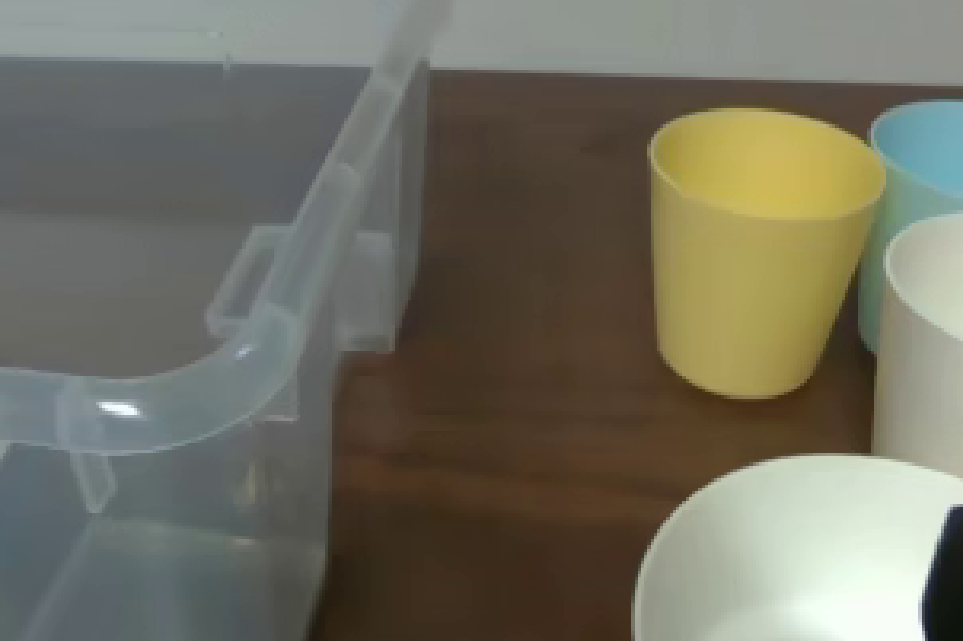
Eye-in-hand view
Using clock directions with 12 straight ahead, is the yellow cup at pixel <770, 180> nearer 9 o'clock or 3 o'clock for someone in front of the camera facing it? Answer: 9 o'clock
Would a small pan to the right move the yellow cup at pixel <770, 180> closer to the edge of the picture? Answer: no
